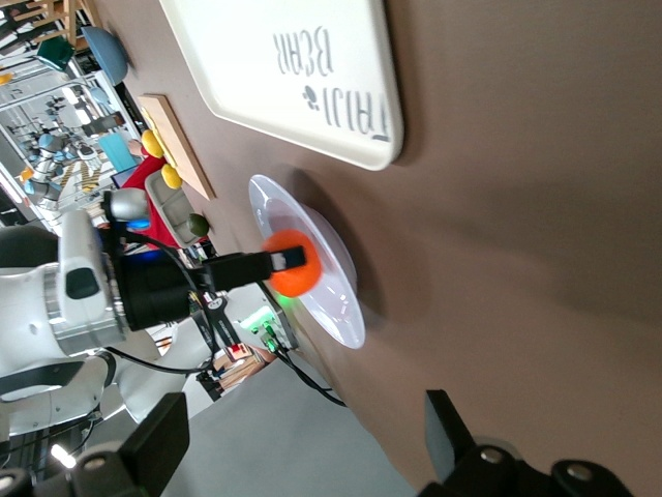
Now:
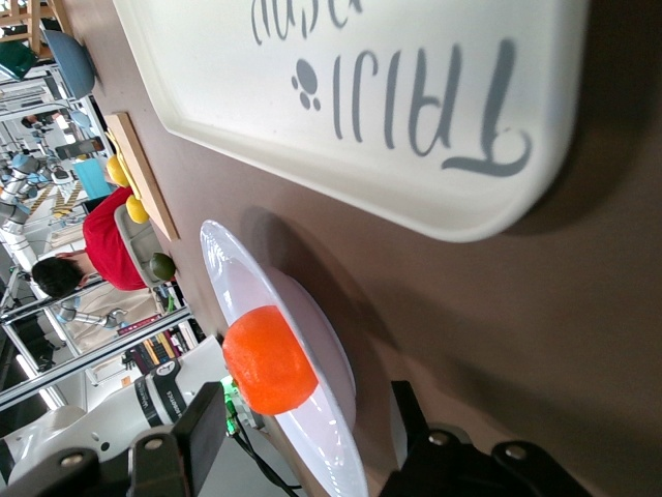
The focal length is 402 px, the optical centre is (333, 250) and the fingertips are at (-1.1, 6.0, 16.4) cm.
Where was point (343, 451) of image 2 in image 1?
[350, 313]
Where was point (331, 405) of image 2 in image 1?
[341, 280]
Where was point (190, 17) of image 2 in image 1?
[236, 48]
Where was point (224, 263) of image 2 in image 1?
[267, 203]
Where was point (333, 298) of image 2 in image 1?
[338, 216]
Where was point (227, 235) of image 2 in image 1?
[271, 182]
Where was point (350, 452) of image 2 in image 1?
[355, 311]
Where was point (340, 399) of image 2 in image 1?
[346, 273]
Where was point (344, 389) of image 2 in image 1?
[349, 271]
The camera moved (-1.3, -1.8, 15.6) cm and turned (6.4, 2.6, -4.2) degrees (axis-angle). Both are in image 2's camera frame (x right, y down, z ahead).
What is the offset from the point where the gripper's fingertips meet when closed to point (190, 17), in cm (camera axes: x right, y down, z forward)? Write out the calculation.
In image 1: (236, 48)
Lens distortion: small
With the camera's turn undone = (236, 48) rotated by (-6.4, -2.6, 4.2) degrees = (235, 93)
Parallax in y = 93 − 17 = 76 px
Pixels from centre = 93 − 250 = -157 px
Depth = (focal length × move down − pixels from centre × move ahead) / parallax = (402 × (-1.8) − (-157) × 15.6) / 76 = (-723.6 − (-2449.2)) / 76 = 1725.6 / 76 = 22.7 cm
Right of the camera ≈ -8.2 cm
Down from the camera ≈ -13.3 cm
Offset = (right, down, depth) − fingertips = (-8.2, -13.3, 22.7) − (-1.1, 6.0, 16.4) = (-7.1, -19.3, 6.3) cm
Between the fingers? no
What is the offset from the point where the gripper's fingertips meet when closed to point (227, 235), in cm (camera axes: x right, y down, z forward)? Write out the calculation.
In image 1: (271, 182)
Lens distortion: small
With the camera's turn undone = (271, 182) rotated by (-6.4, -2.6, 4.2) degrees = (257, 222)
Parallax in x = 257 − 227 = 30 px
Pixels from centre = 257 − 333 = -76 px
Depth = (focal length × move right − pixels from centre × move ahead) / parallax = (402 × (-1.3) − (-76) × 15.6) / 30 = (-522.6 − (-1185.6)) / 30 = 663 / 30 = 22.1 cm
Right of the camera = (x − centre x) × depth / focal length = (227 − 333) × 22.1 / 402 = -5.8 cm
Down from the camera = (y − centre y) × depth / focal length = (235 − 250) × 22.1 / 402 = -0.8 cm
Offset = (right, down, depth) − fingertips = (-5.8, -0.8, 22.1) − (-1.1, 6.0, 16.4) = (-4.7, -6.8, 5.7) cm
Between the fingers? no
